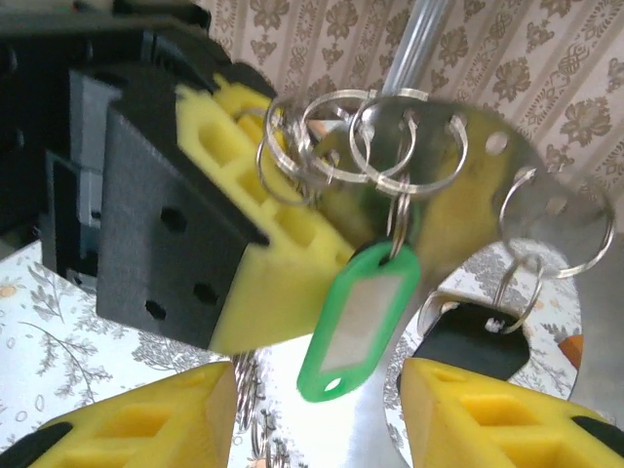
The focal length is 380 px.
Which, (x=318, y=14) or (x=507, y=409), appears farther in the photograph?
(x=318, y=14)

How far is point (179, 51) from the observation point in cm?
8.8

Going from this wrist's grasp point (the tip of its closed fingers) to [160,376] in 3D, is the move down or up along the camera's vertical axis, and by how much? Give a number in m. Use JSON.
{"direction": "down", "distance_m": 0.073}

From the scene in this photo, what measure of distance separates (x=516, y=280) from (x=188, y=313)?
1.640ft

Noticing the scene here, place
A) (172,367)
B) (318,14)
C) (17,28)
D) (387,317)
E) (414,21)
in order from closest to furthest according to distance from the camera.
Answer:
1. (17,28)
2. (387,317)
3. (172,367)
4. (318,14)
5. (414,21)

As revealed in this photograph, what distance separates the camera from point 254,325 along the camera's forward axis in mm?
81

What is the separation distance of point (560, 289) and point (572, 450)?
531 millimetres

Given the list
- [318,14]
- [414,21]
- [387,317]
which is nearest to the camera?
[387,317]

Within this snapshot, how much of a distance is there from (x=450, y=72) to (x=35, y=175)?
789 millimetres

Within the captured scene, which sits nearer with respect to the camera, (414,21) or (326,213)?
(326,213)

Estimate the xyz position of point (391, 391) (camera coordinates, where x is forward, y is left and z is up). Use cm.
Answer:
(32.6, -6.6, -13.6)

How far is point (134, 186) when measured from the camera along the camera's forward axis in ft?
0.231

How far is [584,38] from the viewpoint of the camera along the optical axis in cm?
54.4

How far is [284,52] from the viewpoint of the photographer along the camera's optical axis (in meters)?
0.661

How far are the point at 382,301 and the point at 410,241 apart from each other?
0.57 inches

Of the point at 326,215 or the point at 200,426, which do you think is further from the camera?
the point at 326,215

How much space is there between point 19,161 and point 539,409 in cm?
10.7

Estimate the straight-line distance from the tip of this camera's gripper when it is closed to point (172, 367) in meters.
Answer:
0.241

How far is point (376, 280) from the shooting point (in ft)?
0.252

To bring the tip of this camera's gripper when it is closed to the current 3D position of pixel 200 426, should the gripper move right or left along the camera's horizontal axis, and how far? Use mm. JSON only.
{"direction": "left", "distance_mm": 21}

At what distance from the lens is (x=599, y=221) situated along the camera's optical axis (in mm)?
77

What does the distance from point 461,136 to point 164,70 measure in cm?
6.5

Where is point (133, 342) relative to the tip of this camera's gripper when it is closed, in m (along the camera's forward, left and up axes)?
(0.208, 0.146, -0.051)

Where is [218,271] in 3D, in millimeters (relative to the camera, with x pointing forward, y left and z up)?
(74, 19, -7)

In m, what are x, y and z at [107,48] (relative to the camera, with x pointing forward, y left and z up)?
(0.079, 0.043, 0.039)

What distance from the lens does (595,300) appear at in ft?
0.289

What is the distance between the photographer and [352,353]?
87 millimetres
